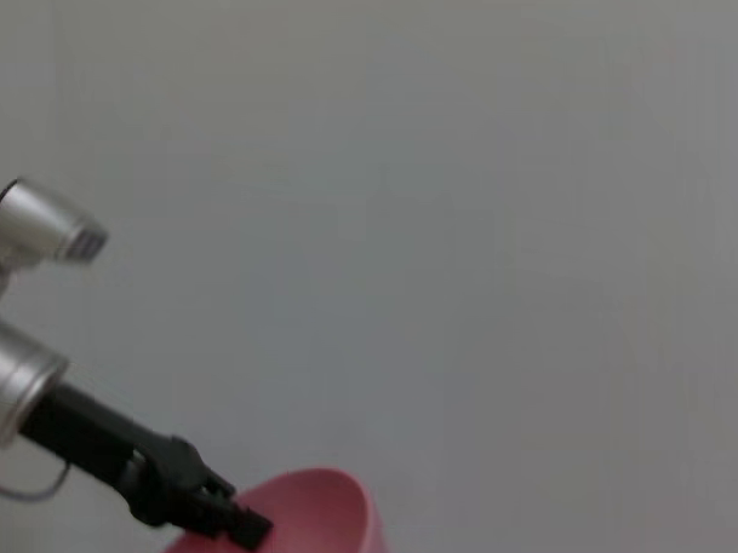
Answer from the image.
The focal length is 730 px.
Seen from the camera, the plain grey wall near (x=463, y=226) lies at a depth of 51.5 cm.
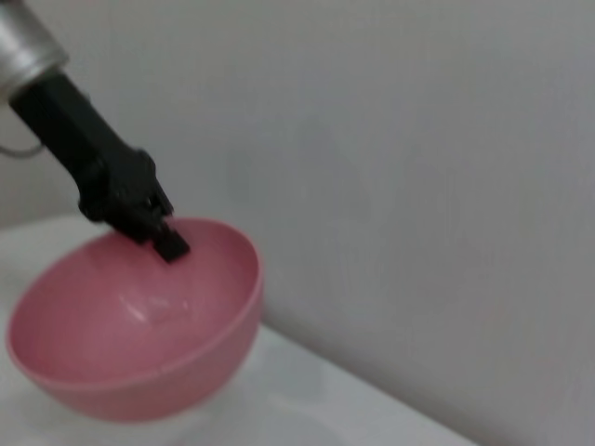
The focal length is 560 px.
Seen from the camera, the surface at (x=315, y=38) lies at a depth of 49.6 cm.
